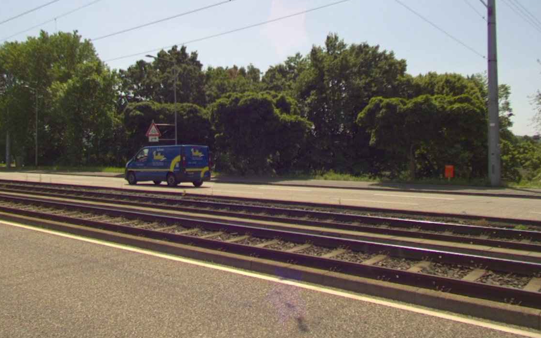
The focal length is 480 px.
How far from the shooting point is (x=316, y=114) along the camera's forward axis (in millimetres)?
46726

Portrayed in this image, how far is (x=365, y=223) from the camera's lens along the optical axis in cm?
1102

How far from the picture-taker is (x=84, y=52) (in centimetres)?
5946

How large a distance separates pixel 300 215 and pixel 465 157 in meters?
31.0

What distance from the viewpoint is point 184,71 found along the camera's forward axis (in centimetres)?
4531

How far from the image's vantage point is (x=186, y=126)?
3611cm

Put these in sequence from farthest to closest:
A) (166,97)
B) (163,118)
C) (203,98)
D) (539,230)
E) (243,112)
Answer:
1. (203,98)
2. (166,97)
3. (163,118)
4. (243,112)
5. (539,230)

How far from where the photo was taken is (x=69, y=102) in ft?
154

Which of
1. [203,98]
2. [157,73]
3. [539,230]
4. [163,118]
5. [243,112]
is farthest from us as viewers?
[157,73]

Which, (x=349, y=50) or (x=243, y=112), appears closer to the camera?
(x=243, y=112)

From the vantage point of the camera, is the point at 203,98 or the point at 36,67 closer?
the point at 203,98

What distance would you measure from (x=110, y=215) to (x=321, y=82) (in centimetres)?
3522

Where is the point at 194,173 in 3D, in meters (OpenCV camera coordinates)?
(-3.36, 0.19, 21.07)

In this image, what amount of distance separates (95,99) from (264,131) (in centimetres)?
2485

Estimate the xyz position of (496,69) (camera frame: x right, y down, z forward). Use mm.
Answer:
(10402, -4505, 23022)

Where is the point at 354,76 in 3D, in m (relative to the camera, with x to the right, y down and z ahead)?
(8.48, -9.19, 49.53)

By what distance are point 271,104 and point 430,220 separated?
776 inches

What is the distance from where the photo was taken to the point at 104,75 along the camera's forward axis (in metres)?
48.8

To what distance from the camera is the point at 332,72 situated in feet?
140

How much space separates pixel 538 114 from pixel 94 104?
3665 cm

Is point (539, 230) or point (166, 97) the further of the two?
point (166, 97)

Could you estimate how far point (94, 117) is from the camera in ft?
149

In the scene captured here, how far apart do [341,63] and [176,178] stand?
2560cm
